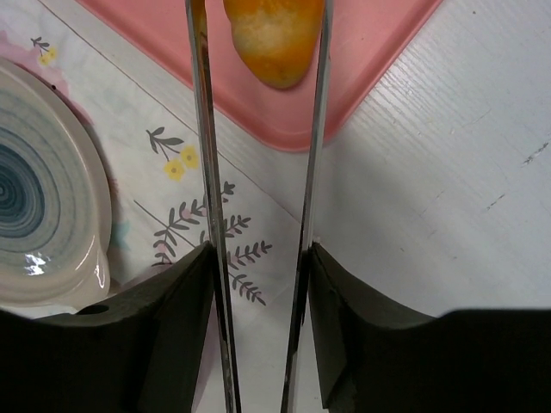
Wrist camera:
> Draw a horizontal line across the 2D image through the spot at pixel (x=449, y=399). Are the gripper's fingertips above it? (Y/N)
Y
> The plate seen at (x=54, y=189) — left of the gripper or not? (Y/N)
Y
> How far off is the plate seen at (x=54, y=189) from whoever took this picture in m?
~0.239 meters
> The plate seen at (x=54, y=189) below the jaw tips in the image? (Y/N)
N
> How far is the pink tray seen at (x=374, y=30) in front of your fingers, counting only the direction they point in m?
~0.109 meters
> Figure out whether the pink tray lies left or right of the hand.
right
